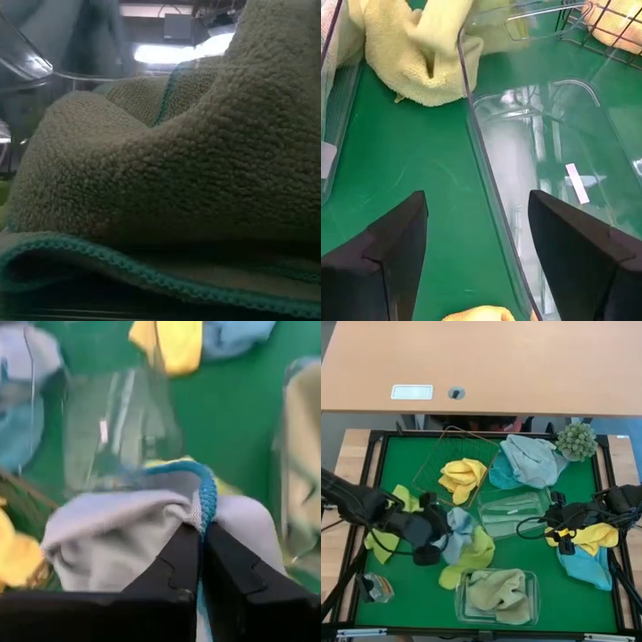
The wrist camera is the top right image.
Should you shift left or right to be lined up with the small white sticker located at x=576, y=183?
Right.

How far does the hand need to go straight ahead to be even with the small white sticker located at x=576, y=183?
16.8 centimetres.

